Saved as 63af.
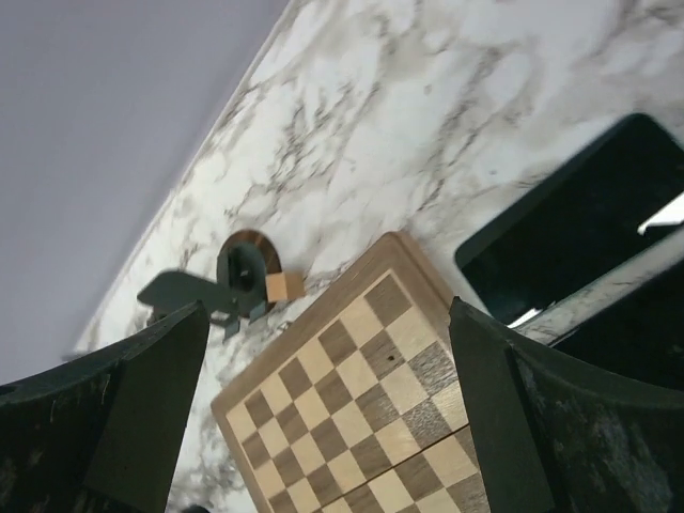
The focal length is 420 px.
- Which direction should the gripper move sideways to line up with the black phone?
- Right.
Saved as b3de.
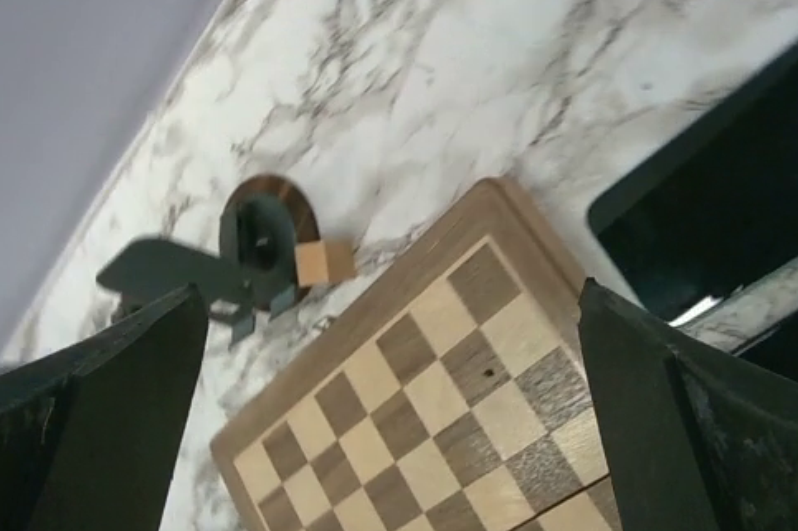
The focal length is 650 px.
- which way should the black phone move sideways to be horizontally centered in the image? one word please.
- Left.
